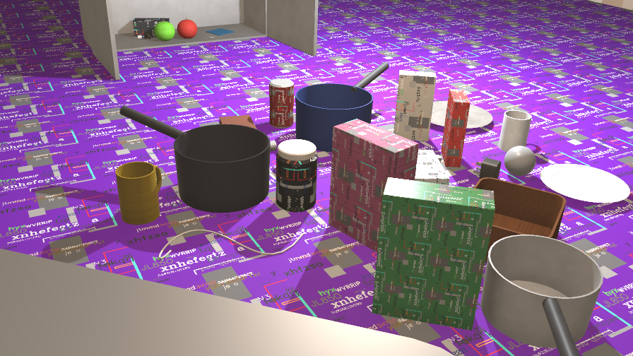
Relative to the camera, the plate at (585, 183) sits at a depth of 139 centimetres.
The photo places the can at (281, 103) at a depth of 160 centimetres.
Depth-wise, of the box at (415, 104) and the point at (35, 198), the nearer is the point at (35, 198).
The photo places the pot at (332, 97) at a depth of 165 centimetres.
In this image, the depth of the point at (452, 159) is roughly 145 centimetres.
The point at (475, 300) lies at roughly 91 centimetres from the camera.
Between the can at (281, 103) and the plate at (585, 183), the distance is 77 centimetres.
